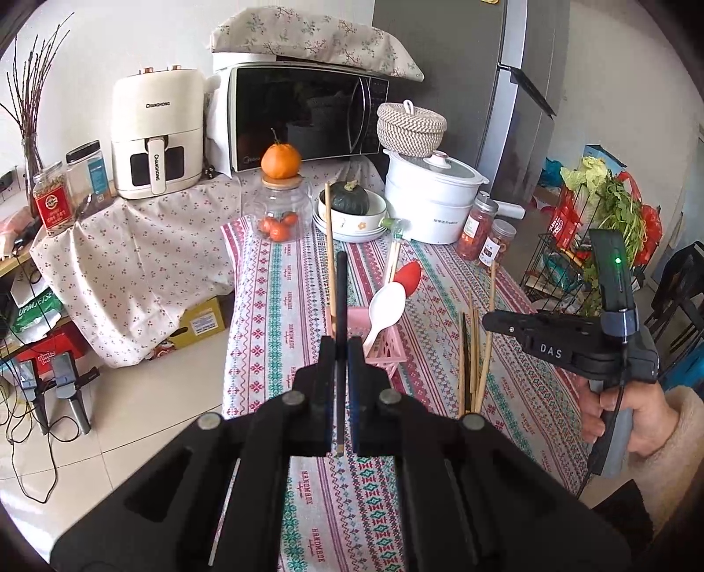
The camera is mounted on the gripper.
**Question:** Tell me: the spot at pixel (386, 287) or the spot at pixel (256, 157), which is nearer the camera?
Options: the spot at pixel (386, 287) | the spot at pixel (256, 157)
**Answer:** the spot at pixel (386, 287)

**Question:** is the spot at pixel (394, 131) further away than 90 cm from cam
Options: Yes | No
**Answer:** No

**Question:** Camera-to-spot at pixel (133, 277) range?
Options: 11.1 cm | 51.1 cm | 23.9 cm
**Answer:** 51.1 cm

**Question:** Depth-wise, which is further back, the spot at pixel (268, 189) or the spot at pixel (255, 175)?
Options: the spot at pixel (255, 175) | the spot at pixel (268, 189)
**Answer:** the spot at pixel (255, 175)

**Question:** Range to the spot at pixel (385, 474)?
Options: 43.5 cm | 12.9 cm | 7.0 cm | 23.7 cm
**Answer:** 23.7 cm

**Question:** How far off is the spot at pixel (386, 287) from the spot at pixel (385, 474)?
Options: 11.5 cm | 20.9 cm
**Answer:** 20.9 cm

